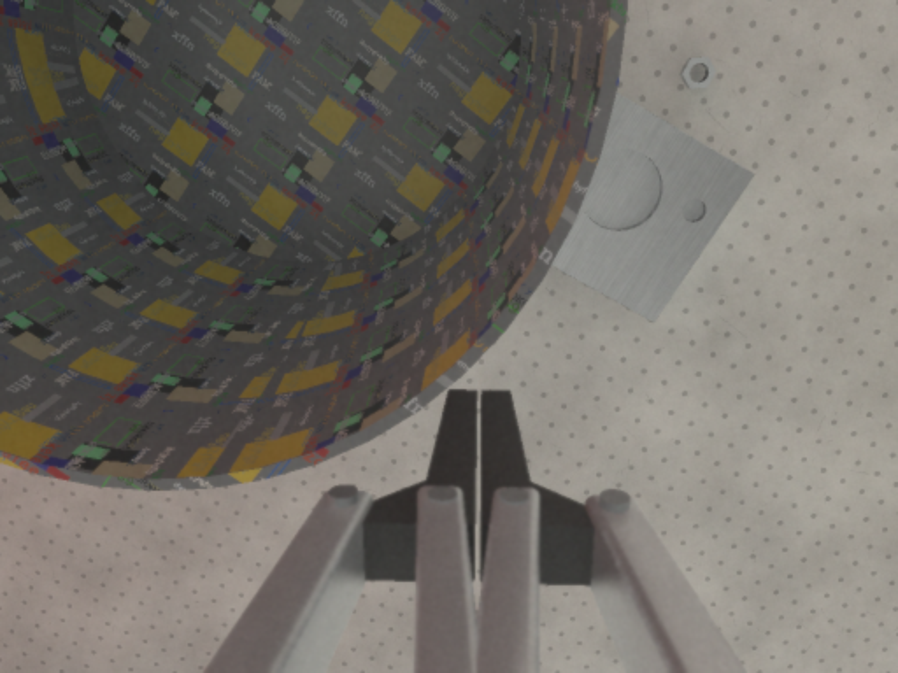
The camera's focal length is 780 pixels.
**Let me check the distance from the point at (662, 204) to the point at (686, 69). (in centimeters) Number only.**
6.0

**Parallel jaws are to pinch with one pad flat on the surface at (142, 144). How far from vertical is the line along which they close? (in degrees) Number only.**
0

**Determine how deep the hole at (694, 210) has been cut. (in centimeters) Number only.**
0.4

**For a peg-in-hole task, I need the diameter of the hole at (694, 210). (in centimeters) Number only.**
1.1

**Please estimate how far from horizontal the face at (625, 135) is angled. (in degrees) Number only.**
0

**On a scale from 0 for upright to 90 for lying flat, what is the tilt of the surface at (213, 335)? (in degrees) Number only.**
4

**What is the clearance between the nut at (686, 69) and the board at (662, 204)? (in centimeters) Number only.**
1.7

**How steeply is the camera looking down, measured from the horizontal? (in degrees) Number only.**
71

